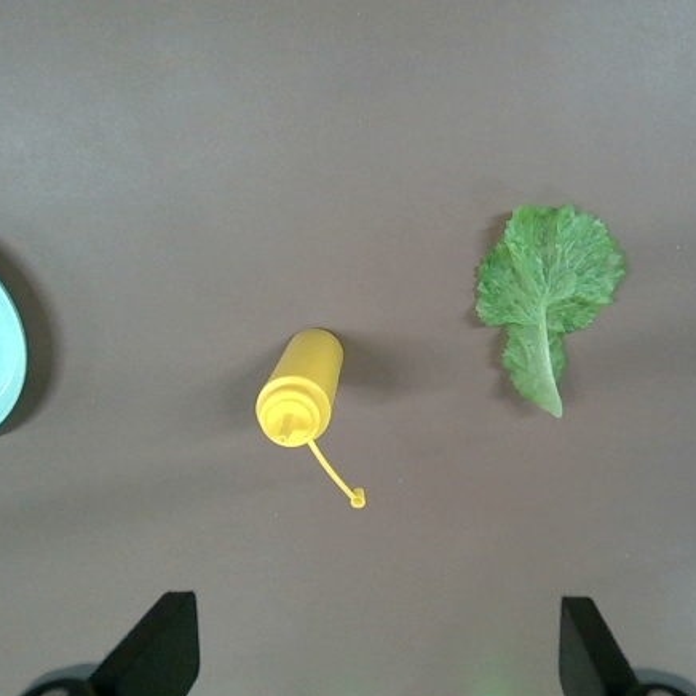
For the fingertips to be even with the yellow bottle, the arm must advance 8.9 in.
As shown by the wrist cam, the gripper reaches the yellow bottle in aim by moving up.
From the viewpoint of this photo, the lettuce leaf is 19.5 in away.
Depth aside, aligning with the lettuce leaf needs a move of 4.6 in to the right and 4.4 in up.
